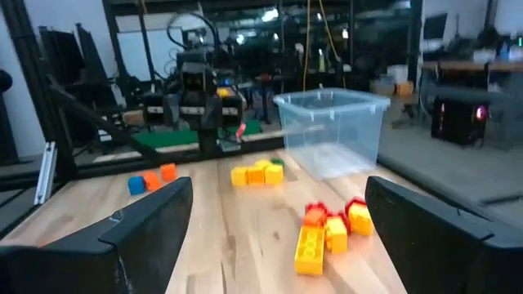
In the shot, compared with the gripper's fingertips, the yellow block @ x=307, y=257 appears lower.
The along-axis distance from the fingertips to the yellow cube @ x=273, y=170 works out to 396 mm.
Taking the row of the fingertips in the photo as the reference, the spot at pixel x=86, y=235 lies below it.
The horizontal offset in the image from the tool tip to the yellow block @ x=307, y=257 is 45 mm to the right.
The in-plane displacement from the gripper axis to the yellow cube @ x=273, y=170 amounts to 15 mm to the right and 182 mm down.
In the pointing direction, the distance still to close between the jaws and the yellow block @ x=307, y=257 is 151 mm.
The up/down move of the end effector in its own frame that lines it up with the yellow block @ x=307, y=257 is 178 mm down.
